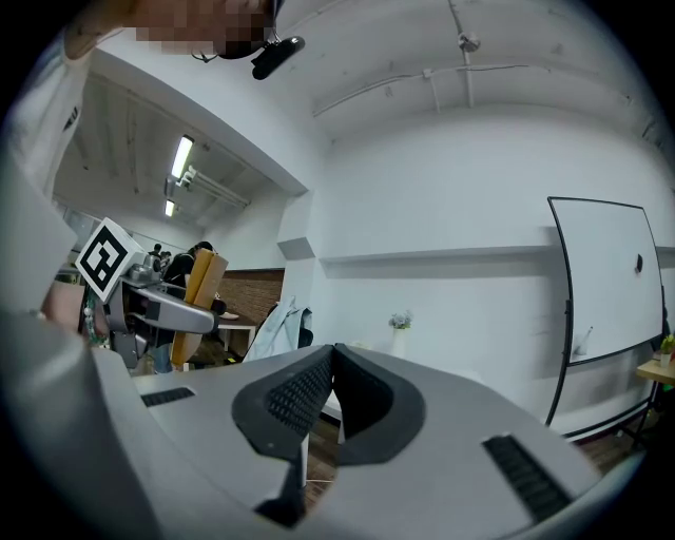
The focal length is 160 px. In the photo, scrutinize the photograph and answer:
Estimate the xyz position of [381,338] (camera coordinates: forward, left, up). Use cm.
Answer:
(107.5, -30.4, -51.4)

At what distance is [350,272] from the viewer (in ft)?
4.432

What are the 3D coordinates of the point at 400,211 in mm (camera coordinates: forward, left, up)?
(1079, -442, 402)

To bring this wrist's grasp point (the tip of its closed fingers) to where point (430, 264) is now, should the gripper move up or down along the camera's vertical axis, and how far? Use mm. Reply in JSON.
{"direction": "up", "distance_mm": 72}

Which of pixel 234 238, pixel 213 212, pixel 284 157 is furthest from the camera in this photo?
pixel 213 212

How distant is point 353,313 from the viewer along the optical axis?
48.73 inches

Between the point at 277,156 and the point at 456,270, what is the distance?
1.639 m

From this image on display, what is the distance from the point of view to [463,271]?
2.948 ft

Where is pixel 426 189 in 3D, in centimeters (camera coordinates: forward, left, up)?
(100.8, -63.5, 56.4)

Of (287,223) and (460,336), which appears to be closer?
(460,336)

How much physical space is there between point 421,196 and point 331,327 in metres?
1.248

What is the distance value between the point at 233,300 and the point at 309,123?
2.802 metres

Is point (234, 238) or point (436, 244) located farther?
point (234, 238)

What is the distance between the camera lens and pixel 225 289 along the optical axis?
2662mm

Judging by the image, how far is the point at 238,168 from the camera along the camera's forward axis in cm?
235.0

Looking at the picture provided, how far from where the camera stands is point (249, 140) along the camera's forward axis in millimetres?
929

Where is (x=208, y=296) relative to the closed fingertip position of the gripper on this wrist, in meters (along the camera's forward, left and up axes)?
(0.048, 0.146, 0.018)

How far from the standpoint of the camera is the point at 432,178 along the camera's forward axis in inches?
39.31

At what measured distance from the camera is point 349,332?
1.212 m

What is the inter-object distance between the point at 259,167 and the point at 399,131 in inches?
55.74

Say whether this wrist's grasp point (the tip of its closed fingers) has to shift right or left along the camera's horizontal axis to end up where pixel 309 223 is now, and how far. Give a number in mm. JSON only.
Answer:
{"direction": "left", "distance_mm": 244}

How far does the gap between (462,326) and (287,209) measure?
5.833ft

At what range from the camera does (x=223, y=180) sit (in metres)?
2.646

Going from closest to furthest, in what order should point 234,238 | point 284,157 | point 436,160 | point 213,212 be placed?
point 436,160
point 284,157
point 234,238
point 213,212

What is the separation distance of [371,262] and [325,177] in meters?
1.107

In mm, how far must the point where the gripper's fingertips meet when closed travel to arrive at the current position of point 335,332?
1268

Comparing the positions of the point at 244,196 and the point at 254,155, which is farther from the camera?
the point at 244,196
